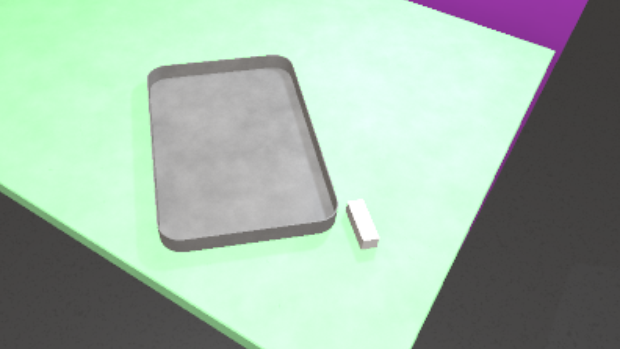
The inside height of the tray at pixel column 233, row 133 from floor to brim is 28 millimetres.
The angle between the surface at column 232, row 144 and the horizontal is 0 degrees.
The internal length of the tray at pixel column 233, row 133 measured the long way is 348 millimetres.
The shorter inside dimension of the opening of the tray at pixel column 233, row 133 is 241 millimetres.
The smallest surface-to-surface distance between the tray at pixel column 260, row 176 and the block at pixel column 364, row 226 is 14 millimetres.
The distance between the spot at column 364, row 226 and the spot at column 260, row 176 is 171 millimetres.
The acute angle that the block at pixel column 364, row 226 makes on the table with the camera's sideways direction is 74 degrees.
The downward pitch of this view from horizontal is 50 degrees.
